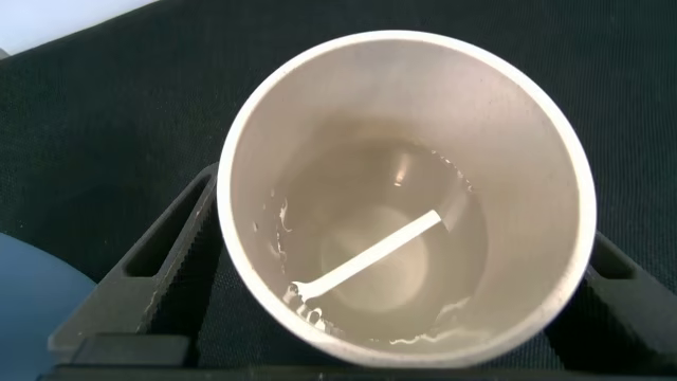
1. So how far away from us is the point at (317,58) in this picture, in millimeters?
Somewhere near 87 mm.
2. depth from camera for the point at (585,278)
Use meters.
Maybe 0.075 m.
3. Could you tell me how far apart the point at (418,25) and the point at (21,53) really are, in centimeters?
That's roughly 24.9 cm.
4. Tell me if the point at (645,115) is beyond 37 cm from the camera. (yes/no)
no
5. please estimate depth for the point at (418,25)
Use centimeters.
21.0 cm or so.
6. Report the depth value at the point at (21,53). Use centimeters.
It's roughly 21.3 cm from the lens.
